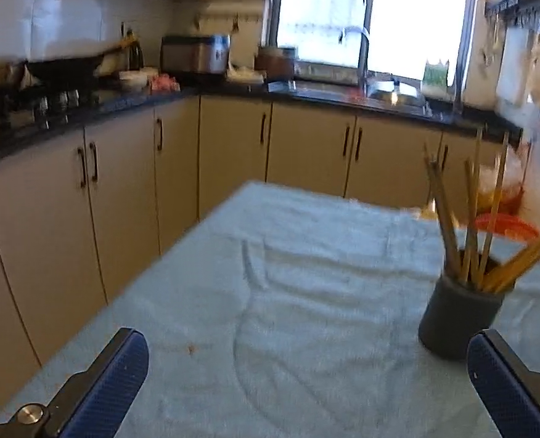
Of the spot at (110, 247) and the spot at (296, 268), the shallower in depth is the spot at (296, 268).
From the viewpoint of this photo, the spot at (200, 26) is two hundred nine centimetres away.
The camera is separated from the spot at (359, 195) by one hundred sixty-six centimetres.
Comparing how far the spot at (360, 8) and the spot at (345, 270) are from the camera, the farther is the spot at (360, 8).
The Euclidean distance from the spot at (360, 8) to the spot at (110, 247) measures one hundred eighty-one centimetres.
